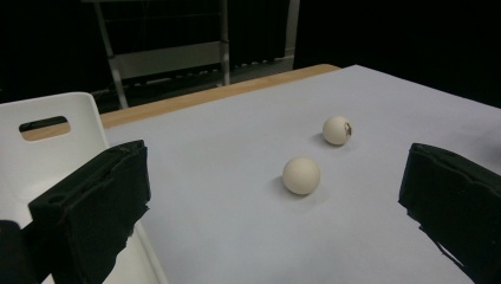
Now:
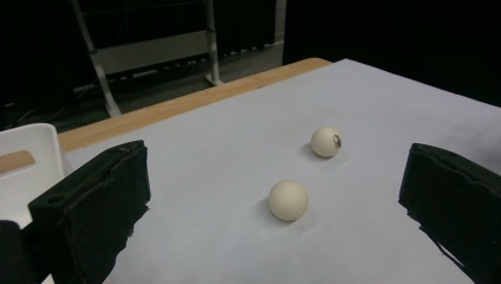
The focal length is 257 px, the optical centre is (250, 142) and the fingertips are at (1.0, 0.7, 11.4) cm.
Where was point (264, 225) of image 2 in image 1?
[277, 198]
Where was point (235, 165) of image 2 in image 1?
[250, 147]
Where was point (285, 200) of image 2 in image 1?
[299, 173]
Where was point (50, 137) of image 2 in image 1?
[88, 106]
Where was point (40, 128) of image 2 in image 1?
[78, 96]
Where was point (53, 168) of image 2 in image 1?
[90, 136]
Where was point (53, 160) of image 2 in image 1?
[92, 127]
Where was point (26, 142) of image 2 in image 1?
[63, 109]
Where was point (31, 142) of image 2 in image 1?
[68, 109]
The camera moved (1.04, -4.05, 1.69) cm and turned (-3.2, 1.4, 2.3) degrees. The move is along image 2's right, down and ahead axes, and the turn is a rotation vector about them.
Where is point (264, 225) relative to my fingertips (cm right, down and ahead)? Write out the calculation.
In image 1: (277, 198)
Lens distortion: small
Corrected for the turn = (277, 198) rotated by (3.2, -1.4, -2.3) degrees = (272, 182)
Disparity in y = 182 − 225 = -43 px
Pixels from centre = 182 − 142 = 40 px
Depth = (focal length × move down − pixels from centre × move ahead) / disparity = (257 × (-4.05) − 40 × 1.69) / (-43) = (-1040.85 − 67.6) / (-43) = -1108.45 / (-43) = 25.8 cm
Right of the camera = (x − centre x) × depth / focal length = (264 − 250) × 25.8 / 257 = 1.4 cm
Down from the camera = (y − centre y) × depth / focal length = (225 − 142) × 25.8 / 257 = 8.3 cm
From the fingertips = (right, down, depth) − fingertips = (1.4, 8.3, 25.8) − (1.0, 0.7, 11.4) = (0.4, 7.6, 14.4) cm
Would the fingertips close on that exact spot? no
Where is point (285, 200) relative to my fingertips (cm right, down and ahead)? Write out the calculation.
In image 1: (299, 173)
Lens distortion: small
Corrected for the turn = (299, 173) rotated by (3.2, -1.4, -2.3) degrees = (293, 157)
Disparity in y = 157 − 200 = -43 px
Pixels from centre = 157 − 142 = 15 px
Depth = (focal length × move down − pixels from centre × move ahead) / disparity = (257 × (-4.05) − 15 × 1.69) / (-43) = (-1040.85 − 25.35) / (-43) = -1066.2 / (-43) = 24.8 cm
Right of the camera = (x − centre x) × depth / focal length = (285 − 250) × 24.8 / 257 = 3.4 cm
Down from the camera = (y − centre y) × depth / focal length = (200 − 142) × 24.8 / 257 = 5.6 cm
From the fingertips = (right, down, depth) − fingertips = (3.4, 5.6, 24.8) − (1.0, 0.7, 11.4) = (2.4, 4.9, 13.4) cm
Would the fingertips close on that exact spot? no
